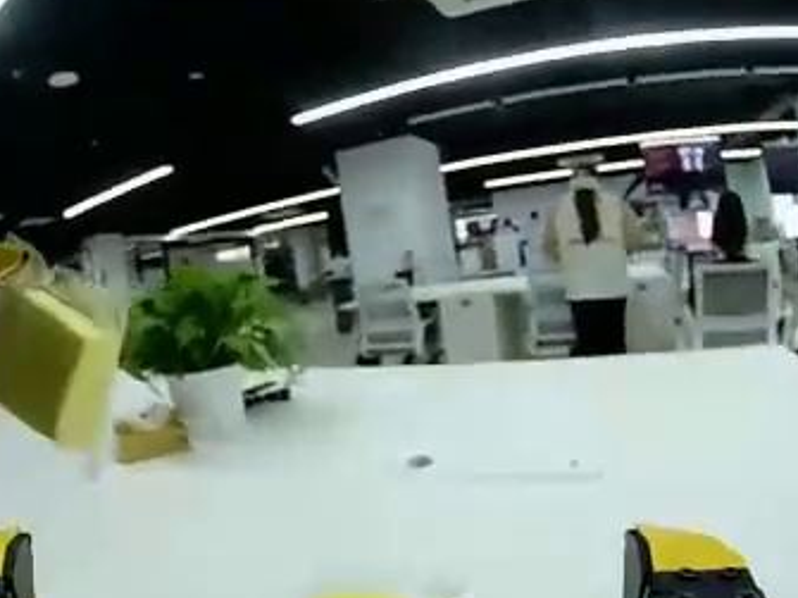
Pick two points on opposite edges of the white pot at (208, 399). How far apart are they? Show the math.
Physical size ≈ 12.6 cm
Edges: (176, 411), (242, 399)
Size in the image = √((242 - 176)² + (411 - 399)²) = 67 px
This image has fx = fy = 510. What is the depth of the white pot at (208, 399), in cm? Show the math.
Depth = focal length × physical size / size in the image = 510 × 12.6 / 67 = 95.9 cm
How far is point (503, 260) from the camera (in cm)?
546.1
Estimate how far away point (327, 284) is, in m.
5.90
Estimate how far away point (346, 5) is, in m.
2.78
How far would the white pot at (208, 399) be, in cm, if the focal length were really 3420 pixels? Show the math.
Depth = focal length × physical size / size in the image = 3420 × 12.6 / 67 = 643.2 cm
